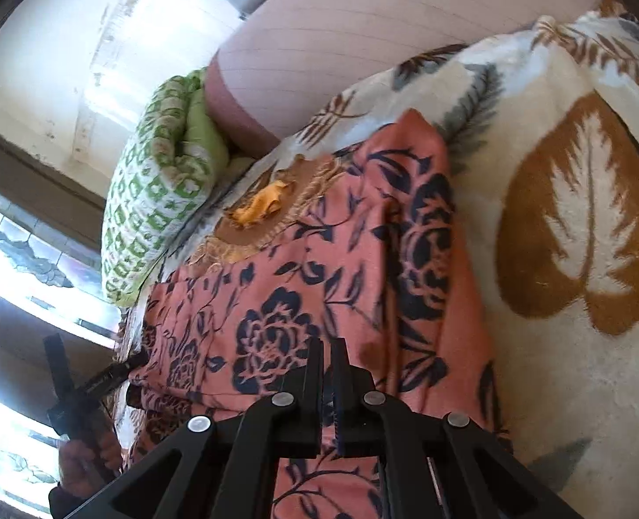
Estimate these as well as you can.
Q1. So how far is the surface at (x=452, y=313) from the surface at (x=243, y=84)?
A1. Best guess: 421 millimetres.

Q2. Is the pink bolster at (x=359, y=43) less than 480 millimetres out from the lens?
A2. yep

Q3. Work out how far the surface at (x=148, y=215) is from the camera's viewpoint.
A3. It's 396 millimetres away.

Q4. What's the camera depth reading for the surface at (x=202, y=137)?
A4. Looks like 396 millimetres.

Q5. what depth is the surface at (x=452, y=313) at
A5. Somewhere near 103 millimetres.

